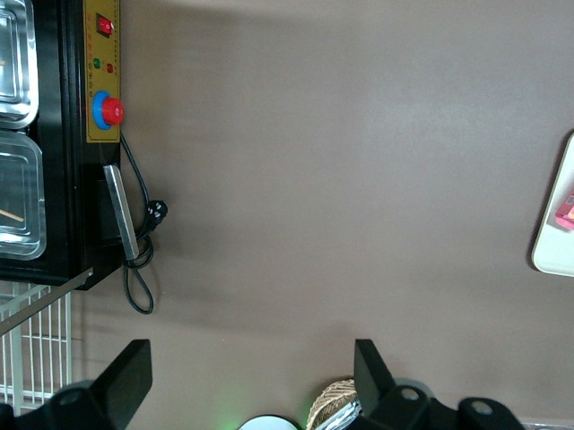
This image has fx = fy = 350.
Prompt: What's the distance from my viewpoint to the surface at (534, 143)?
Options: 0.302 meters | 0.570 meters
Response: 0.570 meters

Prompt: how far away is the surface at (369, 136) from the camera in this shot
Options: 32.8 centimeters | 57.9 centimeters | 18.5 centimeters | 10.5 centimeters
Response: 57.9 centimeters

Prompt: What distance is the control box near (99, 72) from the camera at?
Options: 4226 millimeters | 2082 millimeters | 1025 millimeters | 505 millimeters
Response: 505 millimeters

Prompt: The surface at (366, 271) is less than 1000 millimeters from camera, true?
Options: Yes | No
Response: Yes

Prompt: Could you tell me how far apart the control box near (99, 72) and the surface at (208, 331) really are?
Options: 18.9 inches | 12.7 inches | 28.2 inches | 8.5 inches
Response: 18.9 inches

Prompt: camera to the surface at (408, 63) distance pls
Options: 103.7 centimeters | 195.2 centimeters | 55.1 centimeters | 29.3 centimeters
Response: 55.1 centimeters

